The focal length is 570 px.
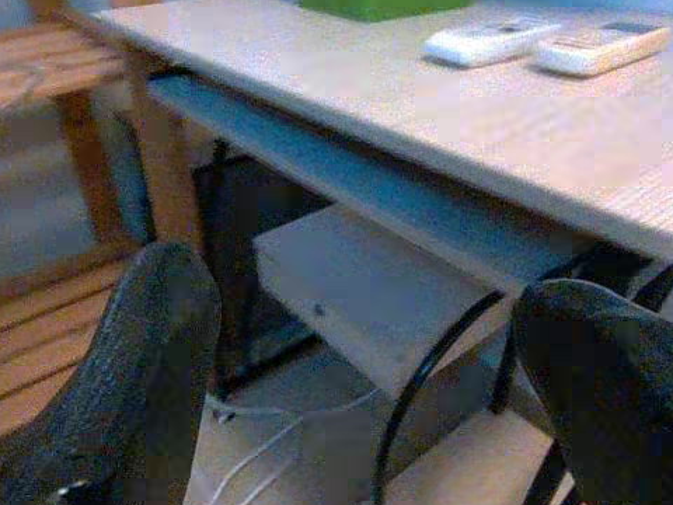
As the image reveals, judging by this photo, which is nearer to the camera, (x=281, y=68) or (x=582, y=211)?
(x=582, y=211)

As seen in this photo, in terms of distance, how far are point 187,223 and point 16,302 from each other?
477mm

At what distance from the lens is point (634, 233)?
9.10 inches

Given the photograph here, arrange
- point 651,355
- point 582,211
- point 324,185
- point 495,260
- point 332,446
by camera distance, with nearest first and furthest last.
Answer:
1. point 651,355
2. point 582,211
3. point 495,260
4. point 324,185
5. point 332,446

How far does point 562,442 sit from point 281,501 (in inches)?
33.90

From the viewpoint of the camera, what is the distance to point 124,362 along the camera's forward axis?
6.5 centimetres

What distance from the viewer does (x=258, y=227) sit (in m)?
0.916

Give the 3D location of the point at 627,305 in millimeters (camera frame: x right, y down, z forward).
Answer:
(42, 8, 83)

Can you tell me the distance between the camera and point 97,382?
0.206 ft

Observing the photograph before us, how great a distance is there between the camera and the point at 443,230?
0.351 metres

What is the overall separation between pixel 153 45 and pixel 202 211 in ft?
1.119

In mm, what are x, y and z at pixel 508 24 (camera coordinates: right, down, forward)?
(141, -187, 465)

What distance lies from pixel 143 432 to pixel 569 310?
0.063m

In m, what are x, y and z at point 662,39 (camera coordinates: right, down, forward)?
(0.258, -0.168, 0.451)

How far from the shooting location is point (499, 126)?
1.068 ft

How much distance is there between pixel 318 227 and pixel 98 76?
36.8cm

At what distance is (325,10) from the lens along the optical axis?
2.019ft

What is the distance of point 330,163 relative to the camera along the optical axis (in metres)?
0.434

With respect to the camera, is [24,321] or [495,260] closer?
[495,260]

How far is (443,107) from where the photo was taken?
0.356 m

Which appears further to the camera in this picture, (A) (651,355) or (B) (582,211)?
(B) (582,211)

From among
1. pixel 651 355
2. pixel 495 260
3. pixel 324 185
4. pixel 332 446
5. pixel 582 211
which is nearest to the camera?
pixel 651 355
